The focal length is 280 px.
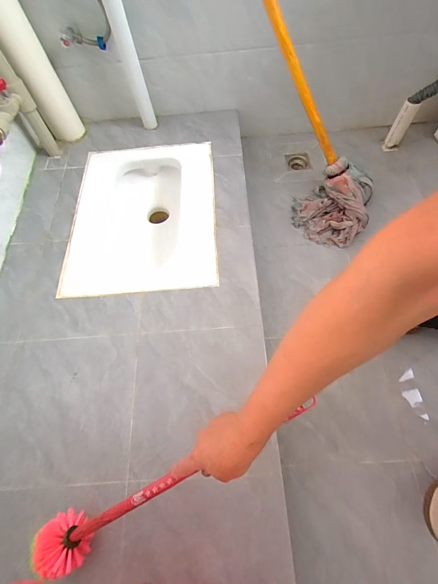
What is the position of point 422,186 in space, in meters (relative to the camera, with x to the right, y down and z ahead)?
(0.706, -0.367, 0.984)

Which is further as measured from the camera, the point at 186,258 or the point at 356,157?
the point at 356,157

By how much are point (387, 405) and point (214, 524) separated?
1.637ft

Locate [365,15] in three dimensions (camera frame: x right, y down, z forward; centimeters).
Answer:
(44.9, -85.2, 87.2)

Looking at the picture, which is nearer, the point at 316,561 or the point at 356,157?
the point at 316,561

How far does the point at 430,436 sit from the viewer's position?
0.670m

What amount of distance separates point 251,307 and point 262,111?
845 millimetres

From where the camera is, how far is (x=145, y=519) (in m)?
0.524

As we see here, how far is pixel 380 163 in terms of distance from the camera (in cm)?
109.4

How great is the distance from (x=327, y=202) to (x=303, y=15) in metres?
0.553

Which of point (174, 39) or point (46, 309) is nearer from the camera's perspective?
point (46, 309)

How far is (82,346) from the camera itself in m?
0.682

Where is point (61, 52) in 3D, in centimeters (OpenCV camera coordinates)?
(-48.6, -74.1, 87.5)

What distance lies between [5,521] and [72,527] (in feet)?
0.561

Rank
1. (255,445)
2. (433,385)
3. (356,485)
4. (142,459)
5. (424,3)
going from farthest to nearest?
(424,3)
(433,385)
(356,485)
(142,459)
(255,445)

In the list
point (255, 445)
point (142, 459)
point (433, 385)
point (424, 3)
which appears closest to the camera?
point (255, 445)

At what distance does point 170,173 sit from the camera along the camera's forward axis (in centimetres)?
102.1

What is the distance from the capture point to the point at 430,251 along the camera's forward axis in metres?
0.177

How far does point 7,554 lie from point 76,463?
16.4cm

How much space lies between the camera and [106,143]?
1041 mm

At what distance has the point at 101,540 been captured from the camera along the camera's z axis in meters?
0.507

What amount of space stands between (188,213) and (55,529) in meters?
0.853

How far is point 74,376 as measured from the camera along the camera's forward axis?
0.651 m
